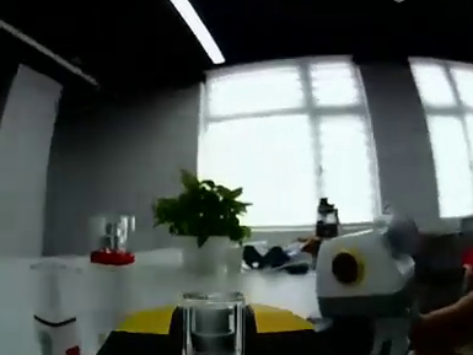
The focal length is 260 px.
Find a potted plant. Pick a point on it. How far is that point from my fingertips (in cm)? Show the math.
Where the fingertips would meet: pixel (201, 287), depth ≈ 12.4 cm
Potted plant: pixel (203, 214), depth ≈ 93.3 cm
Ahead = object depth − fingertip depth = 93.3 − 12.4 = 80.9 cm
Right of the fingertips ≈ -1.0 cm
Down from the fingertips ≈ 4.7 cm
Straight-line distance = √(ahead² + right² + down²) = √(80.9² + (-1.0)² + 4.7²) = 81.0 cm
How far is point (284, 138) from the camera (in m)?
2.405
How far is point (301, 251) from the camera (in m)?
0.947
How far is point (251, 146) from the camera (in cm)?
251.2
